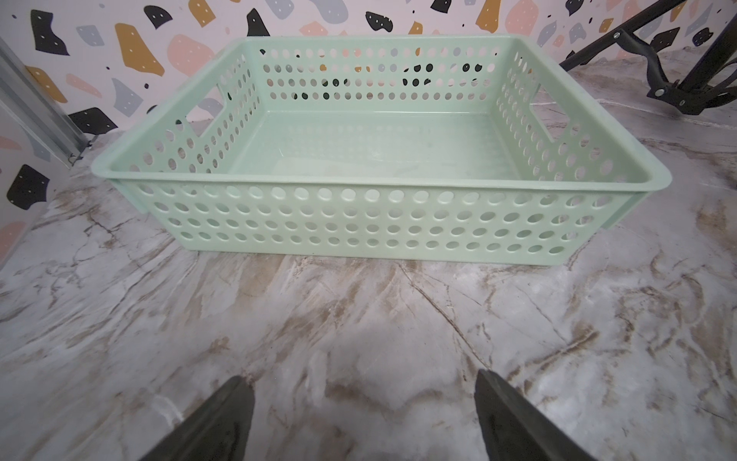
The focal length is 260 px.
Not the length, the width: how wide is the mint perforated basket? 33.2 centimetres
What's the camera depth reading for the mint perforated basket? 17.4 centimetres
